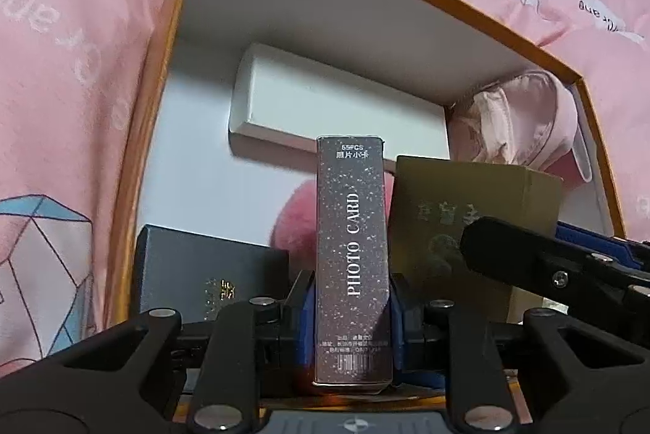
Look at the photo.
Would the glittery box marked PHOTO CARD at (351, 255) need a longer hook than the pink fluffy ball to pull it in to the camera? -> No
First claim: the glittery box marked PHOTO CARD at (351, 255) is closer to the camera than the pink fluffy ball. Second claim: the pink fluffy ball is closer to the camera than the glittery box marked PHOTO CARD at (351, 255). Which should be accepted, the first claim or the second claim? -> The first claim
